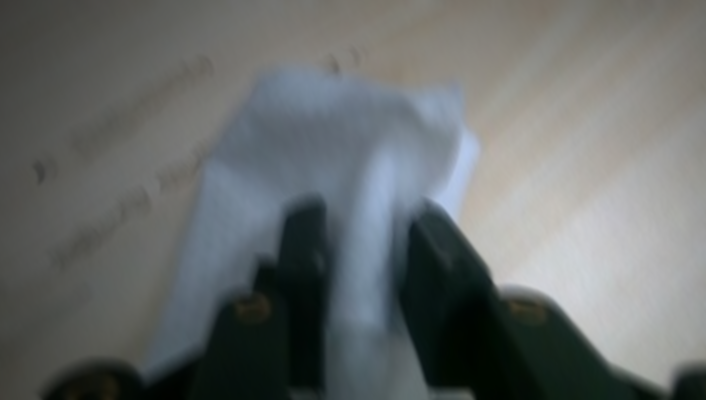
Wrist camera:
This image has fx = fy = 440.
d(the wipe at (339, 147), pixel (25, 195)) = 8.6 centimetres
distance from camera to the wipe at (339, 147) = 10.1 centimetres
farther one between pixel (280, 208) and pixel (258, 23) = pixel (258, 23)
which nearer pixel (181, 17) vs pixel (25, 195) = pixel (25, 195)
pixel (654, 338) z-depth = 11.7 centimetres
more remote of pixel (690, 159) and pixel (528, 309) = pixel (690, 159)
